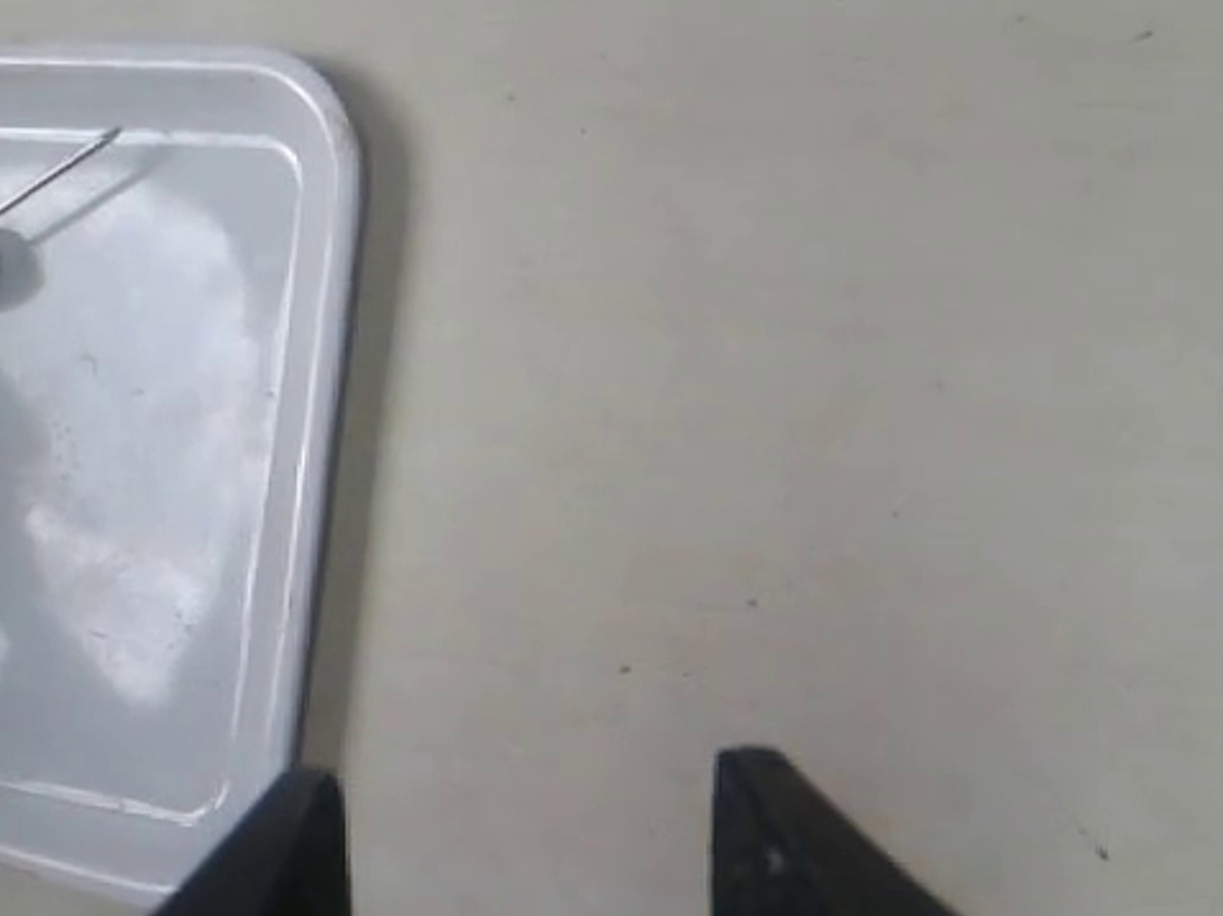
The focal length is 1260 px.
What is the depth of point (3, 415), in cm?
32.1
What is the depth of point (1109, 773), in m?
0.234
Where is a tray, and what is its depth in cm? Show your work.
Position in the image: (11, 561)
Edge pixels: (30, 55), (30, 866)
Span in pixels = 866 − 55 = 811 px
Real span ≈ 20.0 cm
Depth = focal length × real span ÷ span in pixels = 1260 × 20.0 ÷ 811 = 31.1 cm
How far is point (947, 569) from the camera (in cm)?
24.6
